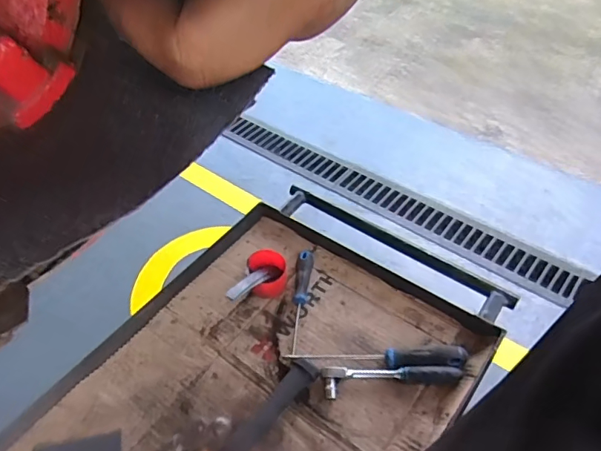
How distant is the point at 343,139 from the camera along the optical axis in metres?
2.26

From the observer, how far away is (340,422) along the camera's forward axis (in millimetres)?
633

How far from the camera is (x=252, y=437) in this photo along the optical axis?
24.67 inches

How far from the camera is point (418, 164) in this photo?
208.5cm

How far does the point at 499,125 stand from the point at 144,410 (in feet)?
6.48

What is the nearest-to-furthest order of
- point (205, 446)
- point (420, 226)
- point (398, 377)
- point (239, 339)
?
point (205, 446) < point (398, 377) < point (239, 339) < point (420, 226)

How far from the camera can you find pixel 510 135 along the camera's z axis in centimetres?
211.7

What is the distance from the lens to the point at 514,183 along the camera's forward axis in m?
1.95

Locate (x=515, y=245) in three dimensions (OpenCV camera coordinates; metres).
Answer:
(0.809, 0.074, 1.800)

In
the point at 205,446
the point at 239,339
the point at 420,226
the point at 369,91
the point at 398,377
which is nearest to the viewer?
the point at 205,446

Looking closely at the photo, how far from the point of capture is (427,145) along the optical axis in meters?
2.14

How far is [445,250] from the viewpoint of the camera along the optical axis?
1800 millimetres

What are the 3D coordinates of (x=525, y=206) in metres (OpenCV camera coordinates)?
(0.890, -0.075, 1.888)

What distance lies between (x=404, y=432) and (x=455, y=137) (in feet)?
5.77

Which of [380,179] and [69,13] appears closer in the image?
[69,13]

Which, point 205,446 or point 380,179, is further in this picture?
point 380,179

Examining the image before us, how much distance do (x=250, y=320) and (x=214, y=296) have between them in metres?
0.07

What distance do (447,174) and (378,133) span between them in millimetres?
412

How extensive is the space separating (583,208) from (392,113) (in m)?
0.97

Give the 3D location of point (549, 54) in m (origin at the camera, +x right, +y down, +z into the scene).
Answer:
(1.261, -0.866, 2.420)

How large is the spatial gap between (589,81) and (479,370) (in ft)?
7.32

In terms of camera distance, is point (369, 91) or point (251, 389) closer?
point (251, 389)

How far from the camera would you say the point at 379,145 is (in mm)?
2201
